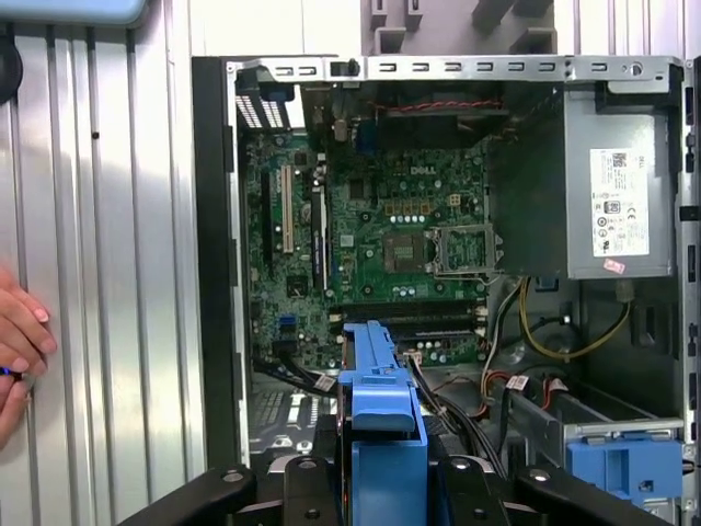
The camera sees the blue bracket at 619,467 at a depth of 310 millimetres.
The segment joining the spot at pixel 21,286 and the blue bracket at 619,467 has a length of 570 millimetres.
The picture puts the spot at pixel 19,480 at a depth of 450 millimetres.
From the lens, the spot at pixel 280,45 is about 456 millimetres away.
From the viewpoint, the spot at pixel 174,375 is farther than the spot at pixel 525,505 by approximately 350 millimetres.
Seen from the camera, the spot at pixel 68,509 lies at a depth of 454 millimetres.
